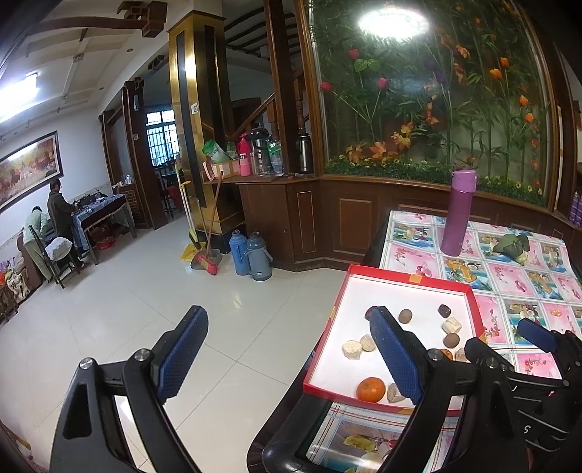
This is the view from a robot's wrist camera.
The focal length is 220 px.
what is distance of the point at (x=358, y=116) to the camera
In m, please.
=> 1.209 m
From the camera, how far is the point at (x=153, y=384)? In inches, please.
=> 2.3 in
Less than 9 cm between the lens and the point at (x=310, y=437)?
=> no
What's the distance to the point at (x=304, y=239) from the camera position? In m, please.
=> 1.653 m
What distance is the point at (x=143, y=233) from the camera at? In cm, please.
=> 303.0 cm
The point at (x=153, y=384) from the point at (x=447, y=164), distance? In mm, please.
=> 1564 mm
